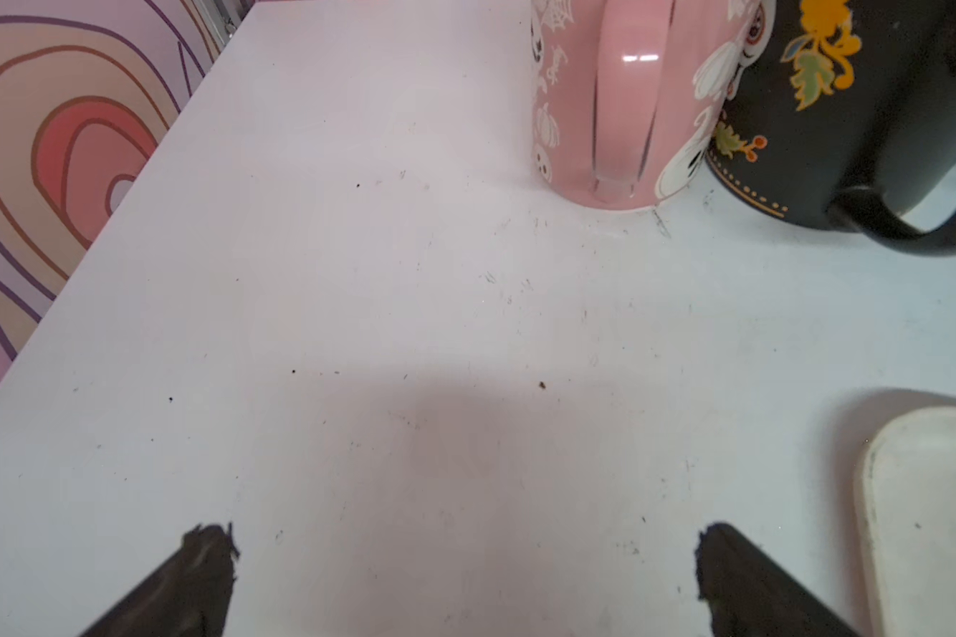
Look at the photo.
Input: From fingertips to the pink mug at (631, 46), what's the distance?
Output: Approximately 12.7 centimetres.
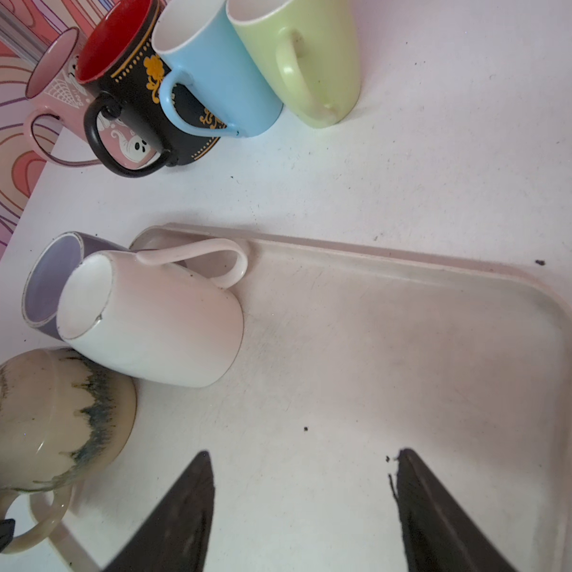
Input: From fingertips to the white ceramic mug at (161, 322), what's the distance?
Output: Approximately 13.5 centimetres.
